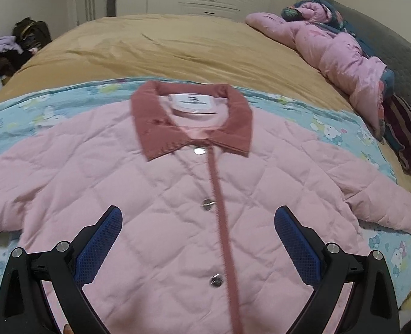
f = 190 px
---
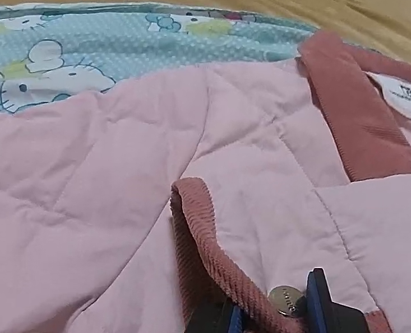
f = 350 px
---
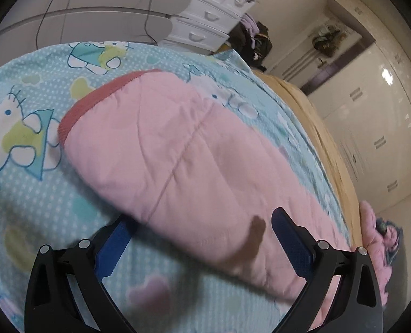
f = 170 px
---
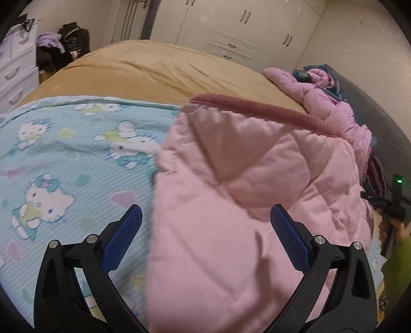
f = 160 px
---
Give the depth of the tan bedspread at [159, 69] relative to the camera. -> 53.2 centimeters
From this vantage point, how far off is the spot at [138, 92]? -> 36.3 centimeters
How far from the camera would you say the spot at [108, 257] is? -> 5.7 centimeters
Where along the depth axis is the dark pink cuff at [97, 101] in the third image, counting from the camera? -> 8.9 centimeters
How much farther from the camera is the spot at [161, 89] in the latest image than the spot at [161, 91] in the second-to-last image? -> 28.1 centimeters
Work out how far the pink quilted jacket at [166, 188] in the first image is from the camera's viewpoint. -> 24.5 centimeters
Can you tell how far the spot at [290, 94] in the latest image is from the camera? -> 112.0 centimeters
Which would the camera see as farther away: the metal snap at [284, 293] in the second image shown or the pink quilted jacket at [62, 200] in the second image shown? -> The pink quilted jacket
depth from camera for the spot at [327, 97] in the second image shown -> 23.3 centimeters
